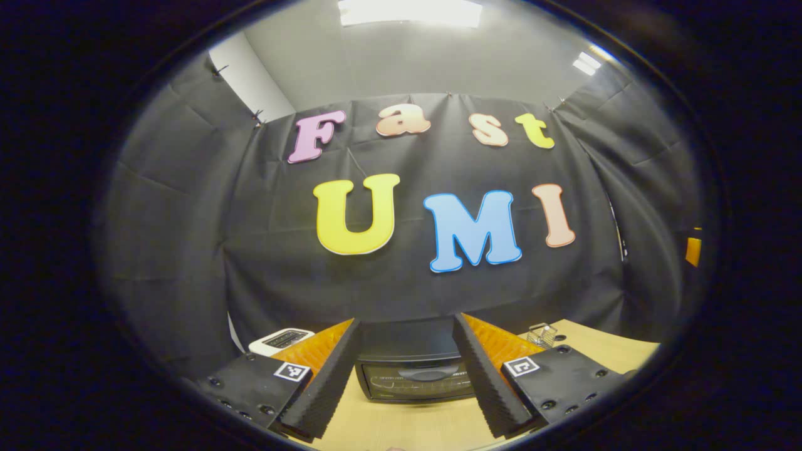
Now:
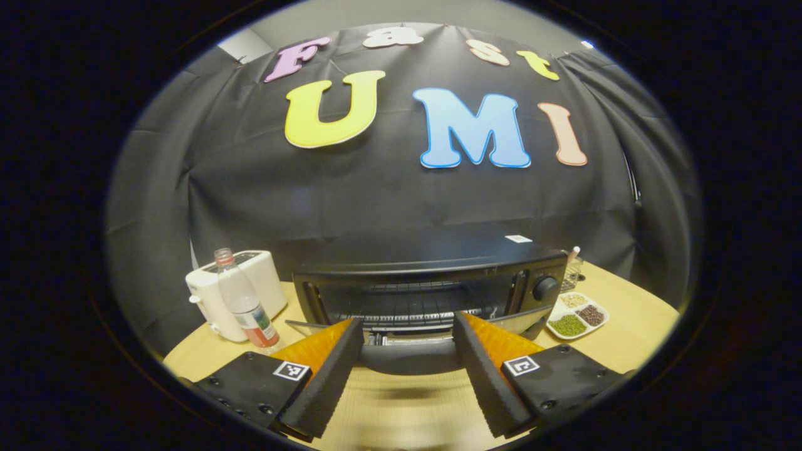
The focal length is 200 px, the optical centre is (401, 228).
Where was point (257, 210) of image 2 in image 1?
[295, 296]
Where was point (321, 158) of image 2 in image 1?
[350, 261]
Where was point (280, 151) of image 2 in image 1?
[313, 248]
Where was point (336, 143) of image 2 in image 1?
[363, 253]
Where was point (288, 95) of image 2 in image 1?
[315, 191]
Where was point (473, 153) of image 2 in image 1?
[472, 256]
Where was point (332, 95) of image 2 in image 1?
[355, 199]
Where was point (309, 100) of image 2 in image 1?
[335, 203]
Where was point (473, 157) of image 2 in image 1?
[472, 260]
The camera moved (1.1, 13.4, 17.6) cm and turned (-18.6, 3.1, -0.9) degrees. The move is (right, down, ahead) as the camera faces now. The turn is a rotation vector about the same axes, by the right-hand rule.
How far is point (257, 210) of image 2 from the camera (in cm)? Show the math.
Same point in image 1: (295, 296)
Lens distortion: too large to triangulate
Depth by eye ≈ 52.8 cm
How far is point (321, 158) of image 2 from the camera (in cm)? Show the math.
Same point in image 1: (350, 261)
Lens distortion: too large to triangulate
Depth by eye ≈ 50.9 cm
